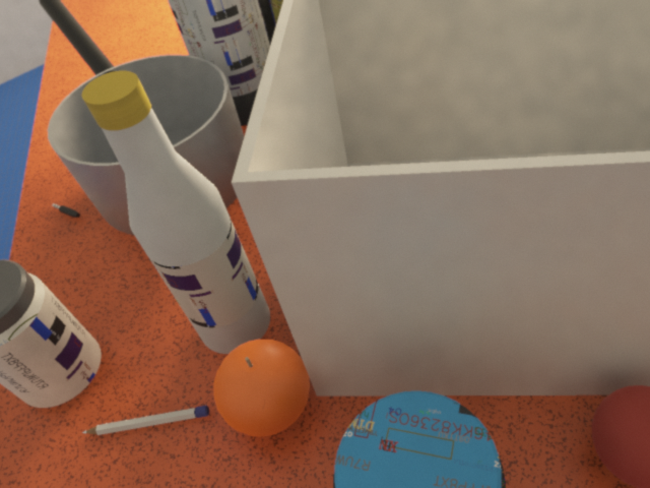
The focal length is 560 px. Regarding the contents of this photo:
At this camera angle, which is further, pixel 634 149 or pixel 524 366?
pixel 634 149

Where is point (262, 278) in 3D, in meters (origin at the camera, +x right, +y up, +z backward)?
(-0.055, -0.030, -0.504)

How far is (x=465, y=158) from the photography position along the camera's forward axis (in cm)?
55.7

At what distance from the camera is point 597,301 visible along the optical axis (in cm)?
30.0

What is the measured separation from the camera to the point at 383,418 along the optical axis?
289 mm

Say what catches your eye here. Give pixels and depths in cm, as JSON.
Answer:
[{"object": "bottle", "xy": [179, 219], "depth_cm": 34.9}, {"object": "pencil", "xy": [149, 420], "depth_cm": 42.4}, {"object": "jar", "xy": [17, 332], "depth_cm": 38.9}]

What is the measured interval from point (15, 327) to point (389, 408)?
10.22 inches

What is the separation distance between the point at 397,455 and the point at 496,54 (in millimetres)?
345

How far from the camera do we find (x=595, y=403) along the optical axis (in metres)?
0.381

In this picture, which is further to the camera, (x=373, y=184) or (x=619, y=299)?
(x=619, y=299)

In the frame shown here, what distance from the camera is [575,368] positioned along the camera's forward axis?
358mm

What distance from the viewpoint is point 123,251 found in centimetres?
55.4

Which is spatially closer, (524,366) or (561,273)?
(561,273)

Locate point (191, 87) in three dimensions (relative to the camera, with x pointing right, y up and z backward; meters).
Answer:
(-0.143, 0.168, -0.616)

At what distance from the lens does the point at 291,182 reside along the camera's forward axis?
0.253 meters

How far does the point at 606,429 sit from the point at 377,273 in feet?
0.567

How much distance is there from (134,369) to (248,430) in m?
0.136

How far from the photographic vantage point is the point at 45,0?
66.2cm
